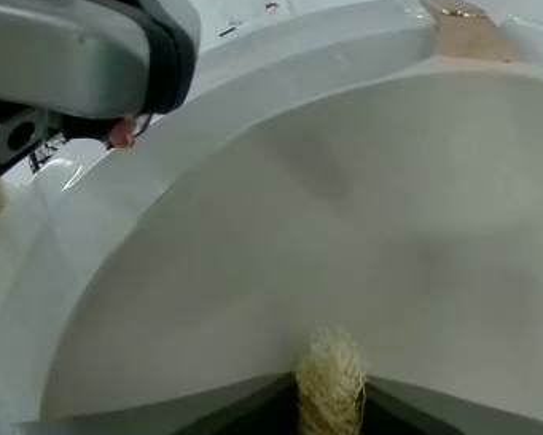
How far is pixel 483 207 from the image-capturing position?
94 millimetres

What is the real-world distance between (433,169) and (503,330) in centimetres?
9.5

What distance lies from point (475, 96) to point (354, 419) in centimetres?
14.8

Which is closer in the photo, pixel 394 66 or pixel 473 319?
pixel 473 319

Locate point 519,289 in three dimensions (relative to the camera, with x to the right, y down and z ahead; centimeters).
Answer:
(13.3, 3.6, 8.3)

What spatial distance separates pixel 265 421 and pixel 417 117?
0.138 metres

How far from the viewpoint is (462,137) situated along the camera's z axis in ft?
0.288

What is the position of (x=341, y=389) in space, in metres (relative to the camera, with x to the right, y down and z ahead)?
(0.024, 0.065, 0.074)

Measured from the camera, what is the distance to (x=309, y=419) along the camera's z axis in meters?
0.075

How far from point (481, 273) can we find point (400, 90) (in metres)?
0.103

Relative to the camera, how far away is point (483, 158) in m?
0.086

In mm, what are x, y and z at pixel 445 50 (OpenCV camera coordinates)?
(89, -97, 99)

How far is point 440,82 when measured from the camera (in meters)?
0.085

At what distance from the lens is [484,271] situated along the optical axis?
0.095 meters

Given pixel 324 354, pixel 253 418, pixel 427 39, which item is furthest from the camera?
pixel 427 39

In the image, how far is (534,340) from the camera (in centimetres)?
6.8

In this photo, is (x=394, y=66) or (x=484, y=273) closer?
(x=484, y=273)

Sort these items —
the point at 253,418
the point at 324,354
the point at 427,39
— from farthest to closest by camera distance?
1. the point at 427,39
2. the point at 324,354
3. the point at 253,418

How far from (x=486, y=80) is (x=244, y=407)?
166mm

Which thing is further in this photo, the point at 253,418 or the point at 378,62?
the point at 378,62

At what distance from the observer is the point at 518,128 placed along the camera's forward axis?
0.073m

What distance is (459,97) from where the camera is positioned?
0.083m

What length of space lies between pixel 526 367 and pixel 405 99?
14.8 cm
